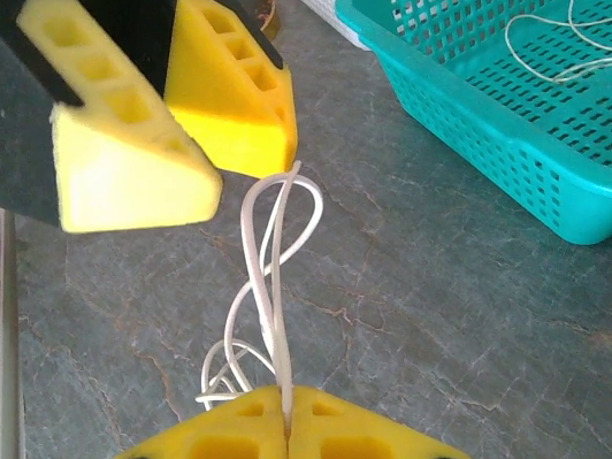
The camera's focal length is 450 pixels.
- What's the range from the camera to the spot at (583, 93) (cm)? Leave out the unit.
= 35.1
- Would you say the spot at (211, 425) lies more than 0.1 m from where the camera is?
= No.
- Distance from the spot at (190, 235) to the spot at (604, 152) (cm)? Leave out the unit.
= 31.6
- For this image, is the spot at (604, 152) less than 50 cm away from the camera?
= Yes.
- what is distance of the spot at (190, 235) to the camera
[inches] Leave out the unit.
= 14.9
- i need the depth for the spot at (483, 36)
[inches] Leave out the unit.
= 15.7
